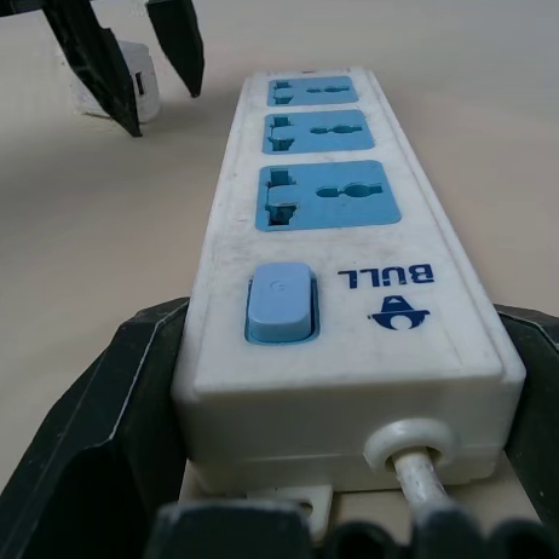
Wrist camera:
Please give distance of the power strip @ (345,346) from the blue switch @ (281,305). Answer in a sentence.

I get 0.013 m.

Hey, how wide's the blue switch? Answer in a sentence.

I'd say 0.011 m.

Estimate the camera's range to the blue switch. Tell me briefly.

Roughly 0.081 m.

